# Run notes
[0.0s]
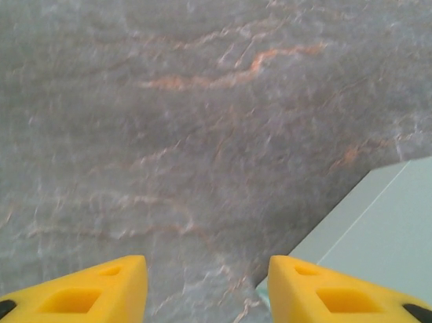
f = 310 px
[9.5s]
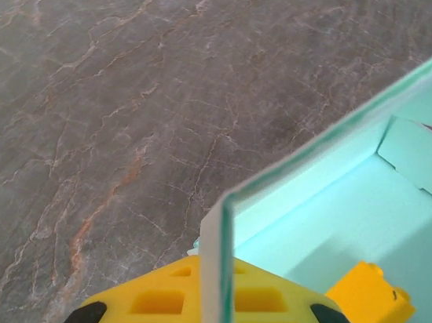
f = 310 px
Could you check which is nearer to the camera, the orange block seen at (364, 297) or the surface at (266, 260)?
the orange block seen at (364, 297)
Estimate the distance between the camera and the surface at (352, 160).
0.215 metres
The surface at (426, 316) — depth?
0.188 metres
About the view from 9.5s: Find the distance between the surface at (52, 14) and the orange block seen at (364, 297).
0.306 metres
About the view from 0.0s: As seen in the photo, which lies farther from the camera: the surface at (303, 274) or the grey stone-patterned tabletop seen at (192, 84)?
the grey stone-patterned tabletop seen at (192, 84)
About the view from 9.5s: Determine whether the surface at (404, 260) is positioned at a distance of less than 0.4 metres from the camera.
yep
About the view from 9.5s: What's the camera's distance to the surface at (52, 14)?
0.252 metres
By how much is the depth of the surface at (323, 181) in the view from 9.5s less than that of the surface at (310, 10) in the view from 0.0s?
0.080 metres
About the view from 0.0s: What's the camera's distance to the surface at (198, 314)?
0.198 metres
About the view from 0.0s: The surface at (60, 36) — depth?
0.196 metres
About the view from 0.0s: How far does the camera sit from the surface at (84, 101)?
0.195 metres
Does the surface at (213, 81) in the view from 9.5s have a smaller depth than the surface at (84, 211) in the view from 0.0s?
nope
